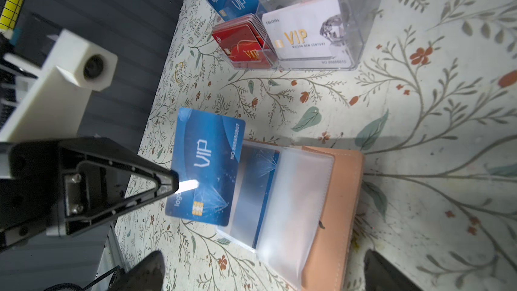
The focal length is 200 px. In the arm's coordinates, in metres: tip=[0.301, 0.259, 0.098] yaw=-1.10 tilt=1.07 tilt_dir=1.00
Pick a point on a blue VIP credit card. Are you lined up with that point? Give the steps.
Blue VIP credit card: pixel (205, 164)
Going straight down, the gripper lands at: (325, 254)
Error right in the image ≈ -0.069 m
Error up in the image ≈ 0.061 m
Image right, in the arm's axes = (cos(yaw), sin(yaw)) = (cos(-1.10), sin(-1.10)) = (0.454, -0.891)
Image up, in the arm's axes = (-sin(yaw), cos(yaw)) = (0.891, 0.454)
Move = error right × image right + error up × image up = -0.069 × (0.454, -0.891) + 0.061 × (0.891, 0.454) = (0.023, 0.089) m
Target = tip + move = (0.301, 0.259) + (0.023, 0.089) = (0.324, 0.348) m
Length of the move = √(0.023² + 0.089²) = 0.092 m
Lined up (within 0.02 m)? 0.092 ≥ 0.02, so no
